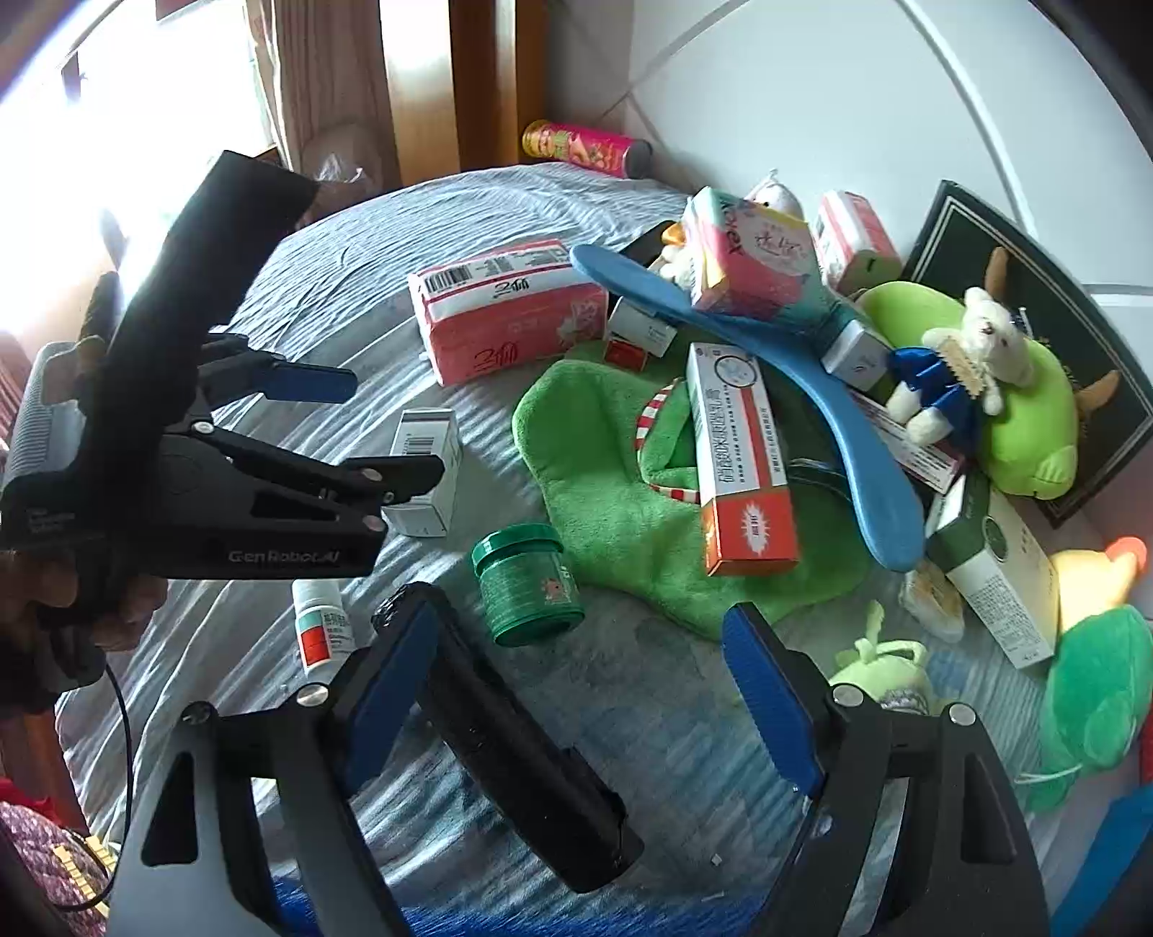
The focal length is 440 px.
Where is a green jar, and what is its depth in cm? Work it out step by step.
Pixel: (530, 584)
Endpoints: (480, 598), (569, 569)
Size in the image = √((569 - 480)² + (598 - 569)²) = 94 px
Real size ≈ 3.9 cm
Distance from the camera = focal length · real size / size in the image = 440 · 3.9 / 94 = 18.3 cm
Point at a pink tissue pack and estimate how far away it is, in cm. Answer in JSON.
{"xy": [511, 310], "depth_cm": 24.9}
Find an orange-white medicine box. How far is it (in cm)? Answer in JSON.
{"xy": [741, 460], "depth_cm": 20.6}
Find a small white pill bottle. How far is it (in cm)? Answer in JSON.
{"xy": [321, 624], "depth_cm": 16.8}
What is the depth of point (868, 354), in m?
0.21
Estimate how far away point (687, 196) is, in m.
0.48
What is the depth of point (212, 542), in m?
0.08
